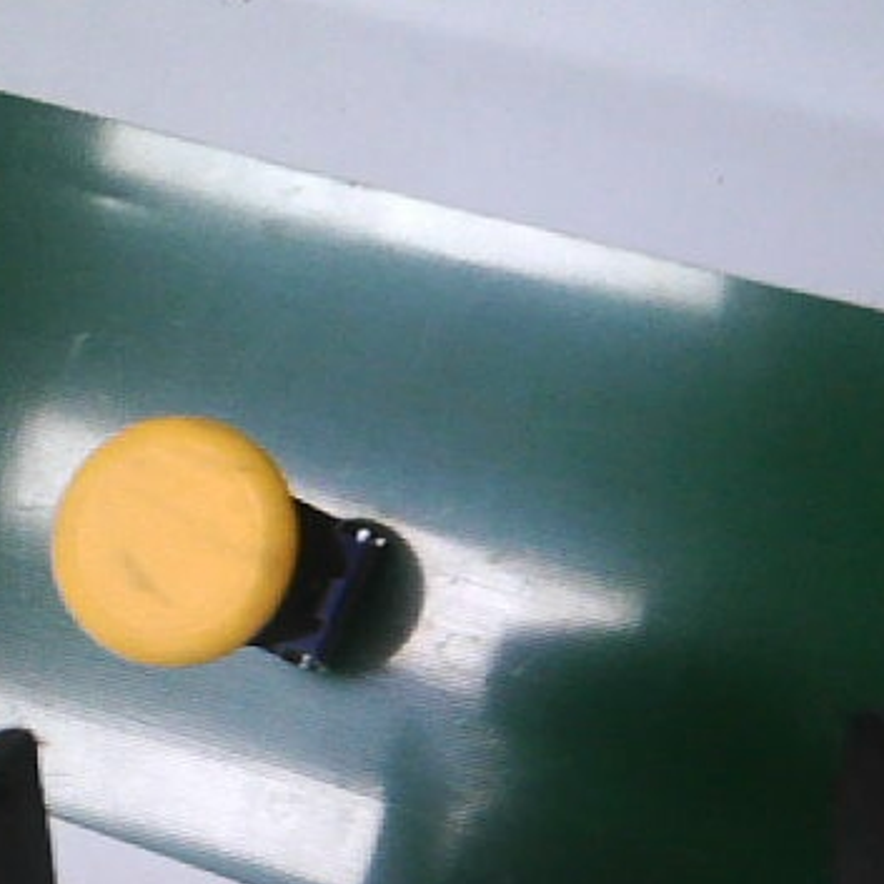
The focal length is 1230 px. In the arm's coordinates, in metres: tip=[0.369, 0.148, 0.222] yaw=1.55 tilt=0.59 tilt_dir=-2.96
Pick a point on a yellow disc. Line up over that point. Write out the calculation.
Yellow disc: at (176, 539)
Spot straight below the gripper: (555, 781)
Error right in the image ≈ -0.048 m
Error up in the image ≈ 0.037 m
Image right, in the arm's axes = (cos(yaw), sin(yaw)) = (cos(1.55), sin(1.55)) = (0.021, 1.000)
Image up, in the arm's axes = (-sin(yaw), cos(yaw)) = (-1.000, 0.021)
Move = error right × image right + error up × image up = -0.048 × (0.021, 1.000) + 0.037 × (-1.000, 0.021) = (-0.038, -0.047) m
New position = tip + move = (0.369, 0.148) + (-0.038, -0.047) = (0.331, 0.101) m
Length of the move = √((-0.038)² + (-0.047)²) = 0.060 m
Lined up before moving (within 0.02 m)? 0.060 ≥ 0.02, so no
